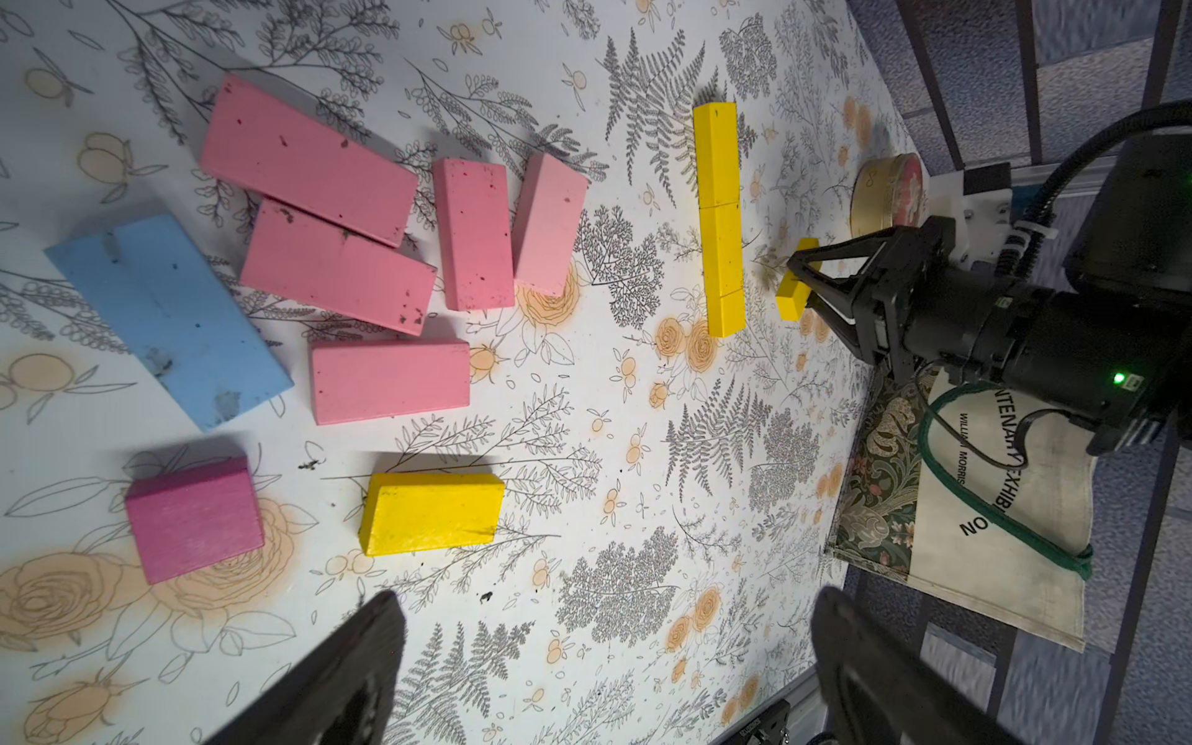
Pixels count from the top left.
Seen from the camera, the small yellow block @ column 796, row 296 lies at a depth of 34 centimeters.
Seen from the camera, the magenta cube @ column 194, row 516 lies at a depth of 14 centimeters.
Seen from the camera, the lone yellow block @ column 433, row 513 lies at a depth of 19 centimeters.
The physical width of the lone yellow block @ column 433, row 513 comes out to 3 centimeters.
